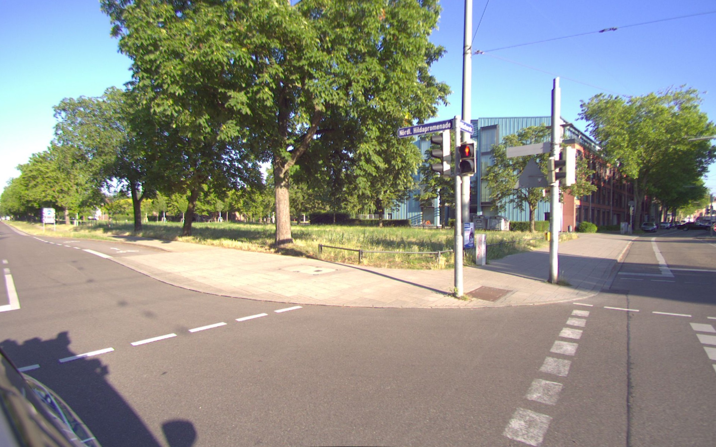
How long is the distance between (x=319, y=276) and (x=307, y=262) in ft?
8.32

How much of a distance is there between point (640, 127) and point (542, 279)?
138 ft

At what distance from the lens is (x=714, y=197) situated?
36.3 metres

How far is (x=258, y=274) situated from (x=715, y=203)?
46.4m

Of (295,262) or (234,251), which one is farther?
(234,251)

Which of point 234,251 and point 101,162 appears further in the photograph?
point 101,162

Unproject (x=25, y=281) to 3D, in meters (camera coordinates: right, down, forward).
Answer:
(-7.64, 1.34, 8.68)

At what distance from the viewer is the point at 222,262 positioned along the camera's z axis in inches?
446

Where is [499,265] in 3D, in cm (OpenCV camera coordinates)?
(447, 128, 1126)

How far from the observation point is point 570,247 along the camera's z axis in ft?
63.1

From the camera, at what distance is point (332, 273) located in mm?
8870

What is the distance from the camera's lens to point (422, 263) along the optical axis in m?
10.5

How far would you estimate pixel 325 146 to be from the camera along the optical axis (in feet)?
45.6

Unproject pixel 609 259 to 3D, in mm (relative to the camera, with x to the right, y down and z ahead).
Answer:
(9720, 1373, 14053)

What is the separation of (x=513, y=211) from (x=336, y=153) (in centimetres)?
3560

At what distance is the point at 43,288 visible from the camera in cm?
768

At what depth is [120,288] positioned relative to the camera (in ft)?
25.2

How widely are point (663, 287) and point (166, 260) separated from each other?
13.3m

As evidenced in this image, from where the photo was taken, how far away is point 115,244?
63.5 feet

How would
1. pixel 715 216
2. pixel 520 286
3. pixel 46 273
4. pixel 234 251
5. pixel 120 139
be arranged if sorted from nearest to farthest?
pixel 520 286
pixel 46 273
pixel 234 251
pixel 120 139
pixel 715 216

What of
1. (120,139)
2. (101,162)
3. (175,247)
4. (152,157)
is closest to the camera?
(175,247)

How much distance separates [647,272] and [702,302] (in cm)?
499

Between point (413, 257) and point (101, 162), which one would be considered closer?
point (413, 257)
